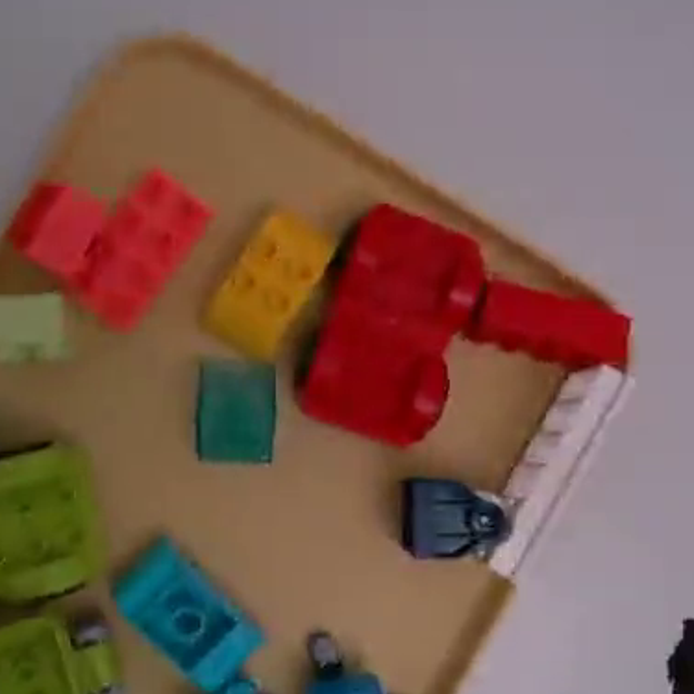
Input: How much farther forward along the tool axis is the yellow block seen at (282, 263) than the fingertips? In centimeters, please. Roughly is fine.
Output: 23 centimeters forward.
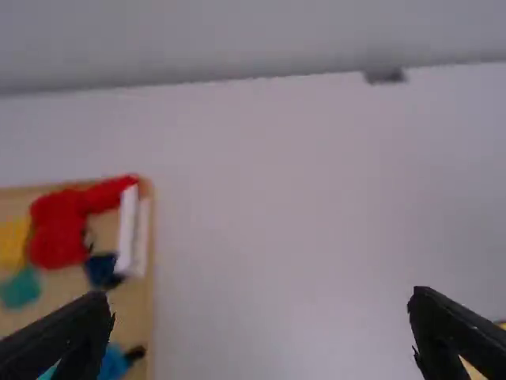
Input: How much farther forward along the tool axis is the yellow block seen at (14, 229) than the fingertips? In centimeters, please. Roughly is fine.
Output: 23 centimeters forward.
